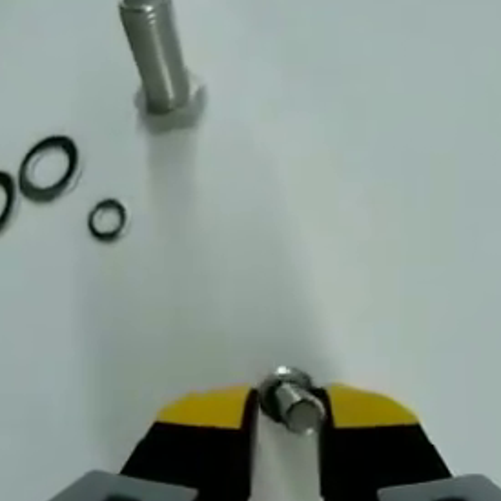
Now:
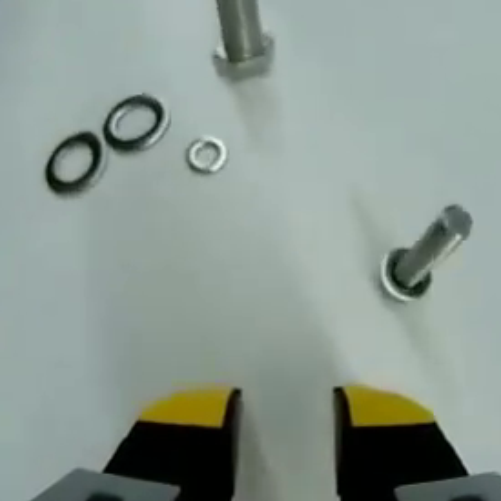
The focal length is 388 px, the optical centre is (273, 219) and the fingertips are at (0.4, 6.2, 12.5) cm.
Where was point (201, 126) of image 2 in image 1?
[110, 184]
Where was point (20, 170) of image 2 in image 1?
out of view
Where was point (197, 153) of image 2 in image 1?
[100, 218]
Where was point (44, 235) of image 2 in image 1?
out of view
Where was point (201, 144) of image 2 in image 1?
[105, 208]
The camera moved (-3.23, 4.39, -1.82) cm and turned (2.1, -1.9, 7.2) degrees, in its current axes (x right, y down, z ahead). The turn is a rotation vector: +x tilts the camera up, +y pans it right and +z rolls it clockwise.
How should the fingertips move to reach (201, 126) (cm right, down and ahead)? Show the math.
Same point in image 1: (110, 184)
Lens distortion: large, but it mostly cancels out here
Corrected for the turn = (110, 184) rotated by (-2.1, 1.9, -7.2) degrees = (123, 218)
Parallax in y = 218 − 126 = 92 px
Pixels from centre = 218 − 219 = -1 px
Depth = (focal length × move down − pixels from centre × move ahead) ÷ parallax = (388 × 4.39 − (-1) × (-1.82)) ÷ 92 = (1703.32 − 1.82) ÷ 92 = 1701.5 ÷ 92 = 18.5 cm
Right of the camera ≈ -3.5 cm
Down from the camera ≈ -4.6 cm
From the fingertips = (right, down, depth) − fingertips = (-3.5, -4.6, 18.5) − (0.4, 6.2, 12.5) = (-3.9, -10.8, 6.0) cm
Between the fingers? no
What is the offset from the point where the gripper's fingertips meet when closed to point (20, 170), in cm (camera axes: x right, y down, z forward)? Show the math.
Same point in image 1: out of view, so can't triangulate
Estimated depth ≈ 17.8 cm
Right of the camera ≈ -13.8 cm
Down from the camera ≈ -2.7 cm
From the fingertips = (right, down, depth) − fingertips = (-13.8, -2.7, 17.8) − (0.4, 6.2, 12.5) = (-14.2, -8.9, 5.3) cm
Between the fingers? no
